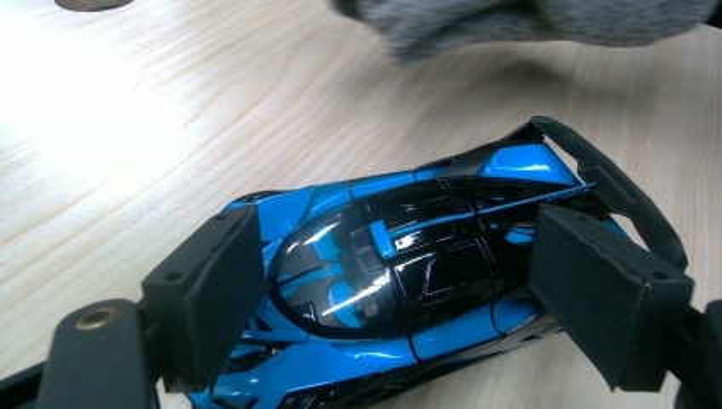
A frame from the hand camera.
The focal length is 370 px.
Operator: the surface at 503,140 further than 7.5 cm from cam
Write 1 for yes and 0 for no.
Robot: 1
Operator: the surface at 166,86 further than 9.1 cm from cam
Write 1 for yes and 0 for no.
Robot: 1
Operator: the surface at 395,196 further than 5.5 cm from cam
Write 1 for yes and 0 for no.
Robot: 1
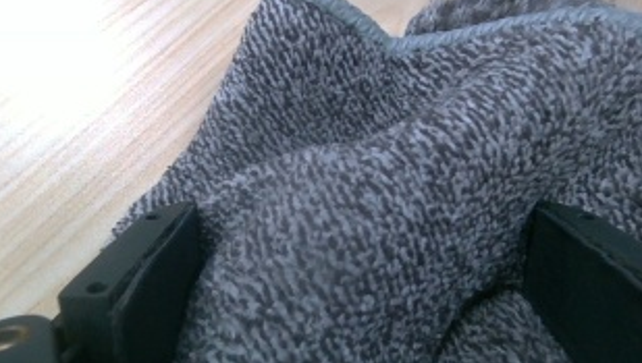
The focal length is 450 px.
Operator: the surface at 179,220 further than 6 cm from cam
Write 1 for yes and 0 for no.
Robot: 1
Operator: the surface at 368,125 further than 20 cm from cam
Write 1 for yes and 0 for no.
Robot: 0
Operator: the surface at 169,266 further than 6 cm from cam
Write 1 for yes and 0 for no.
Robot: 1
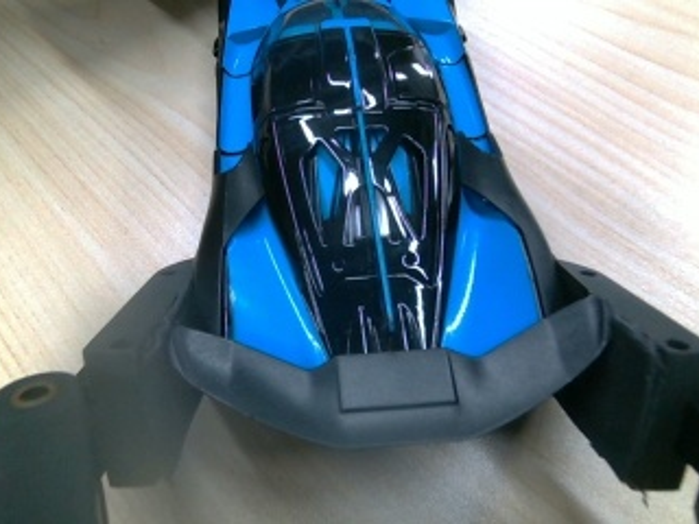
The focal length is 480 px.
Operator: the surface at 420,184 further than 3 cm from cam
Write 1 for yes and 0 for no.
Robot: 1
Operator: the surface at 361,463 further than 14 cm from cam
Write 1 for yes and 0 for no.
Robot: 0
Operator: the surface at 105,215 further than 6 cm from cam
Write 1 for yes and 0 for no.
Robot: 1
